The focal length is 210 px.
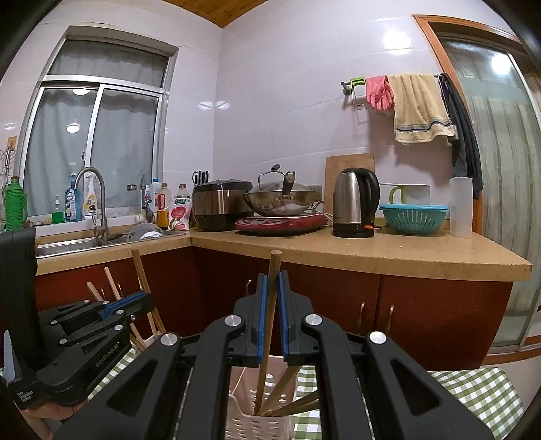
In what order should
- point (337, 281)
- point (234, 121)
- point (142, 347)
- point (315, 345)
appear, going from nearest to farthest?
point (315, 345) < point (142, 347) < point (337, 281) < point (234, 121)

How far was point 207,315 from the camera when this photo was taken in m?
0.86

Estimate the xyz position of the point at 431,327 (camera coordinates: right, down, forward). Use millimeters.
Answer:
(375, 233, 339)

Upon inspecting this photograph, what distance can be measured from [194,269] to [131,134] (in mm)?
1191

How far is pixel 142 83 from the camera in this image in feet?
3.78

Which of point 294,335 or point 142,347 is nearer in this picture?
point 294,335

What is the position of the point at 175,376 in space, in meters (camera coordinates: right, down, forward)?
(-0.034, 0.052, 0.054)

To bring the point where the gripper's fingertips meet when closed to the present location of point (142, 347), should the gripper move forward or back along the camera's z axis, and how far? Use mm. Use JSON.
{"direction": "forward", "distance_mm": 50}

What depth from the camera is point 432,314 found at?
339 millimetres

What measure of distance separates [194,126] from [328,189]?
1.16m

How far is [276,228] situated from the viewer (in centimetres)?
71.8

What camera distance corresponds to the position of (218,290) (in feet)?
2.55

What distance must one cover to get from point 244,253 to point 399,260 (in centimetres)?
44.5

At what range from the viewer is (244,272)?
669 mm

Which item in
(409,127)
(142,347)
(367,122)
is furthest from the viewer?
(367,122)

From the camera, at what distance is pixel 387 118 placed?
2.650 ft

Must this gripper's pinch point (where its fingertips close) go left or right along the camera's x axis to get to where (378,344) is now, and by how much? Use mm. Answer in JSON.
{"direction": "right", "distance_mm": 39}

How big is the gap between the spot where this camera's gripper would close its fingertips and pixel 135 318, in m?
0.13

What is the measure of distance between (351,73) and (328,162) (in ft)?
1.87

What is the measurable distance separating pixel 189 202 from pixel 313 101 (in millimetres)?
931

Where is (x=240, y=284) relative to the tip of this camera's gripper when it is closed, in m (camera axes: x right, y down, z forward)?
(-0.108, 0.158, 0.560)

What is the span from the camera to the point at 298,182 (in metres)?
1.16

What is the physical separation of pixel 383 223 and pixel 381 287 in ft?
1.75

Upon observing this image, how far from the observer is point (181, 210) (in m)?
1.08

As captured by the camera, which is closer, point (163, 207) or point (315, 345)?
point (315, 345)

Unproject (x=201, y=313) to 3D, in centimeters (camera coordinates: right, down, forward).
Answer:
(-33.1, 39.6, 87.1)

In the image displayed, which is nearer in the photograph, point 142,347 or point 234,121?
point 142,347
